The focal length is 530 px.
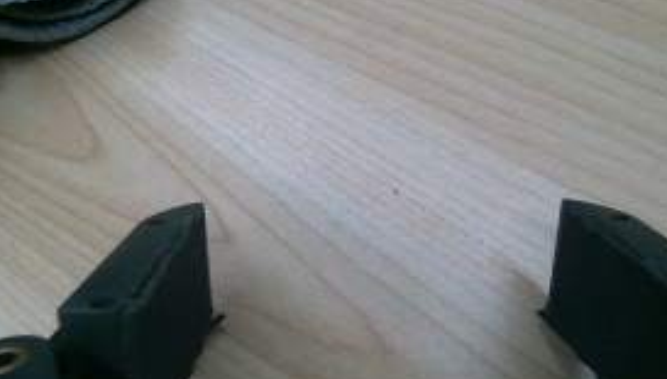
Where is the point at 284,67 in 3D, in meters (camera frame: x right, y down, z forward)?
(-0.013, -0.032, 0.141)

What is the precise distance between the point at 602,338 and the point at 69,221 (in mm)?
108

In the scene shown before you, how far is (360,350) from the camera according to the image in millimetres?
103

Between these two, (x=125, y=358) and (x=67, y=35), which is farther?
(x=67, y=35)

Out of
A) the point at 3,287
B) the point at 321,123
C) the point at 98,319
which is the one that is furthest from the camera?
the point at 321,123

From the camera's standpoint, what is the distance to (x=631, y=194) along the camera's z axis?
0.120 meters

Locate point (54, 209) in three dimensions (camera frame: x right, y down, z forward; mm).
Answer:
(-63, 4, 120)

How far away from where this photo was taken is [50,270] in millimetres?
113

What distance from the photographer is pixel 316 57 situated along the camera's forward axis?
0.143 metres

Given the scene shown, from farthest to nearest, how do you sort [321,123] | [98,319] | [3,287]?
[321,123]
[3,287]
[98,319]

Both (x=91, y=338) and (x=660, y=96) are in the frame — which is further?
(x=660, y=96)

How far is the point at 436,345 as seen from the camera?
0.104 meters

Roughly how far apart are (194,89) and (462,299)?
0.277 feet

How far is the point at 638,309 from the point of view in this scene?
7.0 centimetres

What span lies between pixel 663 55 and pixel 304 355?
123 millimetres

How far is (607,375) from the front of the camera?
0.076 metres

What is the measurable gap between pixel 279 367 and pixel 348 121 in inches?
2.41

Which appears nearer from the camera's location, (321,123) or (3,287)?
(3,287)

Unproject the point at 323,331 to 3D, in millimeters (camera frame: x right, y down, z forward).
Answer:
(-2, 28, 105)

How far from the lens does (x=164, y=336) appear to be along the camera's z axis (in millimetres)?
71

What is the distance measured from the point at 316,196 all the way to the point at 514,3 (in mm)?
85

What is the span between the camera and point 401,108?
0.134 metres
